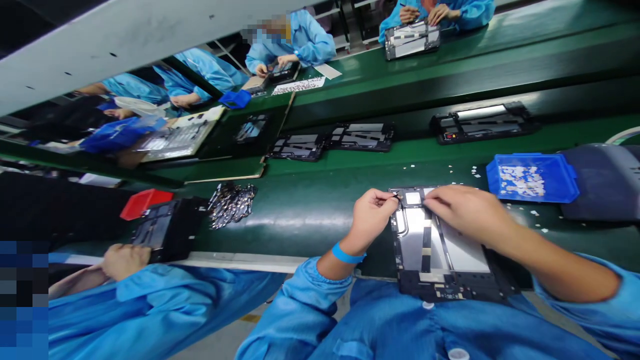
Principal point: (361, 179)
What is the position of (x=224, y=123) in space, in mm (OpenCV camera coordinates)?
(-748, -408, 867)

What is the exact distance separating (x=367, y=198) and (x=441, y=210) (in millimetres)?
126

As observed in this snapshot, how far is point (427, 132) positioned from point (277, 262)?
2.304ft

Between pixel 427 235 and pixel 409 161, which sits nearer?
pixel 427 235

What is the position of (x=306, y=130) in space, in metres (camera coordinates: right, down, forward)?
(-0.227, -0.271, 0.655)

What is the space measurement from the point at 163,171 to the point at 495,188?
4.431ft

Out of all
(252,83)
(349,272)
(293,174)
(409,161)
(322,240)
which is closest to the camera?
(349,272)

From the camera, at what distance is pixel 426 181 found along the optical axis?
448mm

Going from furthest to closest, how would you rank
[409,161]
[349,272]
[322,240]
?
1. [409,161]
2. [322,240]
3. [349,272]

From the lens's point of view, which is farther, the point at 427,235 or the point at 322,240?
the point at 322,240

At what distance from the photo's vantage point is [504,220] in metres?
0.20

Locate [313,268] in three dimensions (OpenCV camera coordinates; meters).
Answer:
(-0.092, 0.220, 0.300)

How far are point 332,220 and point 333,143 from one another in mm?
351

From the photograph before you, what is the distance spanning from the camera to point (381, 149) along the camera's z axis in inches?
20.61

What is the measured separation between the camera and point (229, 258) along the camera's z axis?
1.597ft

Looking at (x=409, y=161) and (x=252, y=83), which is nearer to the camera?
(x=409, y=161)

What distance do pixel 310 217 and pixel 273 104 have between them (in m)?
0.82

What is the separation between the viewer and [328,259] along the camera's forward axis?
0.968ft

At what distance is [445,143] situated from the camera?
1.592 feet

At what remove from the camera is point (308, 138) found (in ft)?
2.07

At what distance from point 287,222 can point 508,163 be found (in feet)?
2.15

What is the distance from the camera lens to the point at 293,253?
447 mm

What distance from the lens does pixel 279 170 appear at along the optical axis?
0.60 meters
